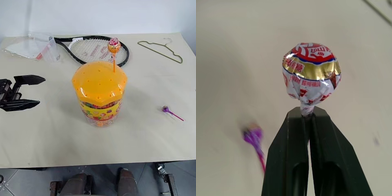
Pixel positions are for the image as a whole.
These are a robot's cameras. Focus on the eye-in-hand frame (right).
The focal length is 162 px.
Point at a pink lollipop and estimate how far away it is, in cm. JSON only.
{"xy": [311, 71], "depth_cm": 7.3}
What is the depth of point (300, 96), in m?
0.076
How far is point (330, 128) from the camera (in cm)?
7.4
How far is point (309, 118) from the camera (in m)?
0.084
